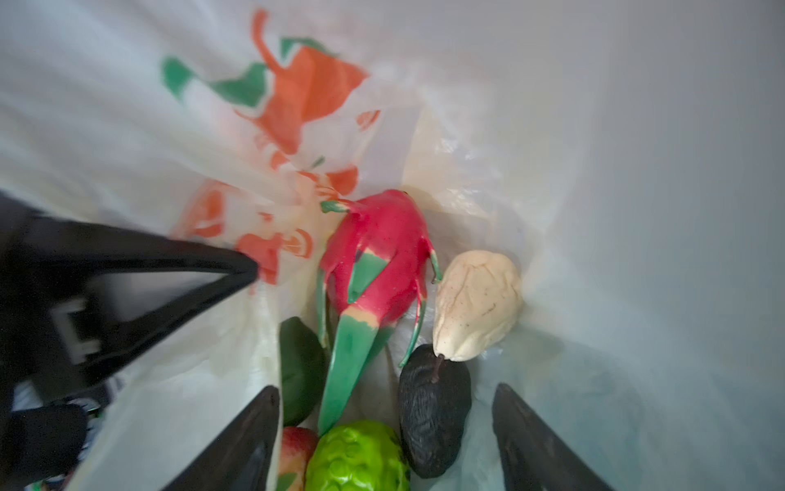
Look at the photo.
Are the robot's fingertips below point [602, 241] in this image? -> Yes.
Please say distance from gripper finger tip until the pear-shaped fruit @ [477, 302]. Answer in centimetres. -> Distance is 13.0 cm.
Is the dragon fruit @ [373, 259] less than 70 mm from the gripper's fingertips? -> No.
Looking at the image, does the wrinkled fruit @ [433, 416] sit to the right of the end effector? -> Yes.
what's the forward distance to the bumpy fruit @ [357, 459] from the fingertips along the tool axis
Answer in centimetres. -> 4.4 cm in the pointing direction.
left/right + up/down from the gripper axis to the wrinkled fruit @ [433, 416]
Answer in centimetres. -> In the end effector's frame, pointing the fingers straight at the wrinkled fruit @ [433, 416] calls for a shift of 3.7 cm to the right and 11.2 cm down.
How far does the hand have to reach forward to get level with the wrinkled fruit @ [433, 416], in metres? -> About 0.065 m along the axis.
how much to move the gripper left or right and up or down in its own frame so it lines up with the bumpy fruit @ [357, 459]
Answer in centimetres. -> To line the gripper up with the bumpy fruit @ [357, 459] in its own frame, it should move 1.9 cm to the left and 12.1 cm down.
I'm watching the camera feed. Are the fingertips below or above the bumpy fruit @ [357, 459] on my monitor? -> In the photo, the fingertips are above the bumpy fruit @ [357, 459].
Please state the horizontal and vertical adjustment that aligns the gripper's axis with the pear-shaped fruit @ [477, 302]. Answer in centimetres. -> To line the gripper up with the pear-shaped fruit @ [477, 302] in its own frame, it should move 7.0 cm to the right and 4.1 cm down.
